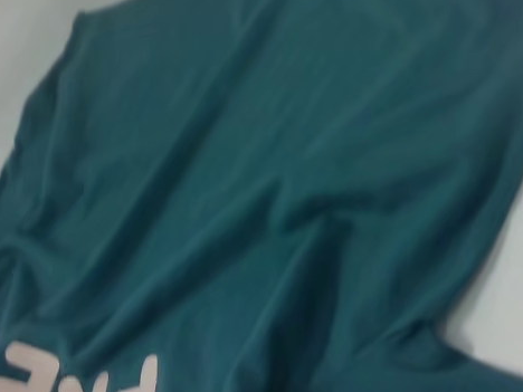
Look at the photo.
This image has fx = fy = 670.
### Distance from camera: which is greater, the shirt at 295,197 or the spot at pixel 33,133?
the spot at pixel 33,133

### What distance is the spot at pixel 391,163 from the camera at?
about 34.5 centimetres

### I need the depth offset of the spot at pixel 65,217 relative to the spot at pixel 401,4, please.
about 7.3 centimetres

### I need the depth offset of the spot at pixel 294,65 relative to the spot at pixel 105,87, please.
about -14.7 centimetres

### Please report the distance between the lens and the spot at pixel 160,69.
about 57.5 centimetres

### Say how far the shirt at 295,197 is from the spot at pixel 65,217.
about 22.6 centimetres

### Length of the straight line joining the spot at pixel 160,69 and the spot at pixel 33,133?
about 15.1 centimetres

